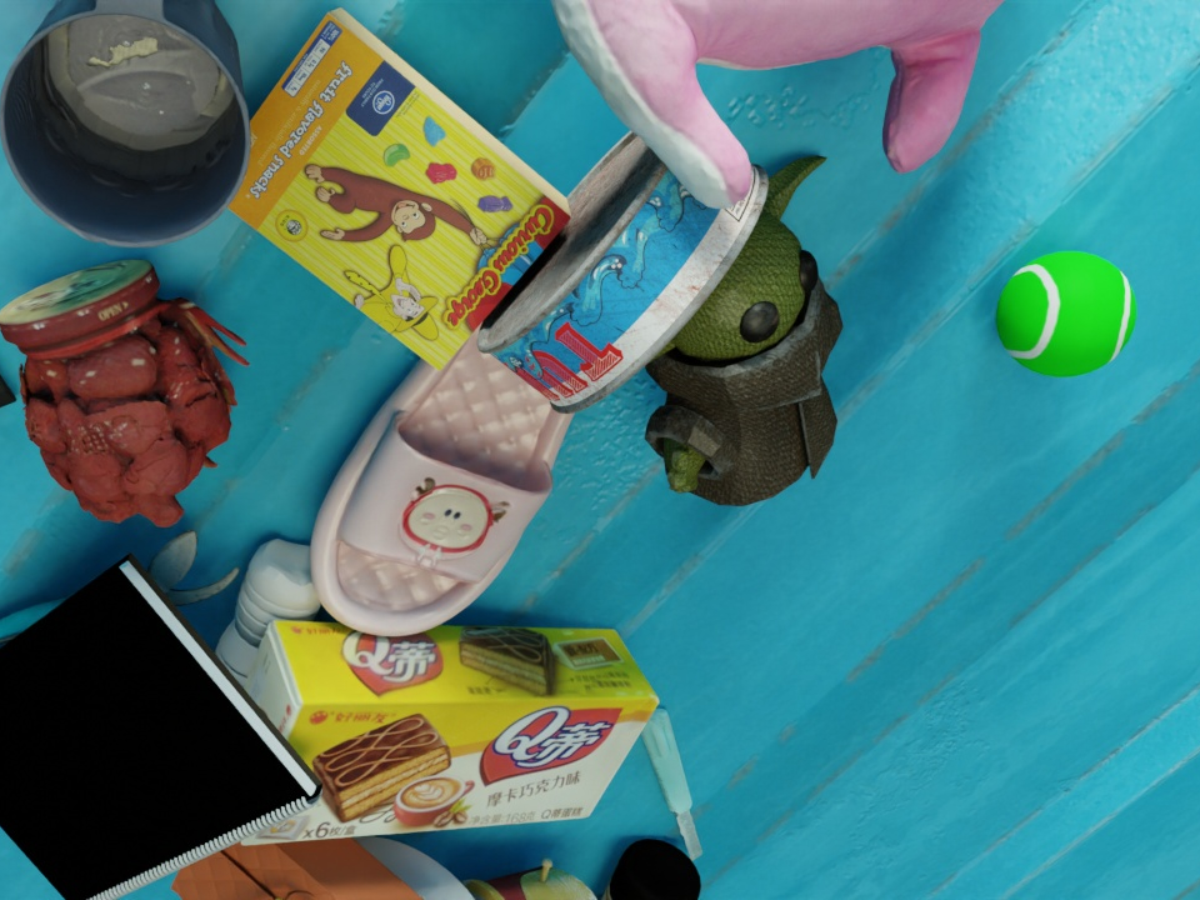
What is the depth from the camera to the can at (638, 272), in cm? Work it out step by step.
Edges: (755, 168), (570, 413)
Actual span parallel to the image plane: about 12.8 cm
Span in pixels = sqrt((755 - 570)^2 + (413 - 168)^2) = 307 px
Focal length: about 1150 px
Depth = focal length * actual span / span in pixels = 1150 * 12.8 / 307 = 47.9 cm
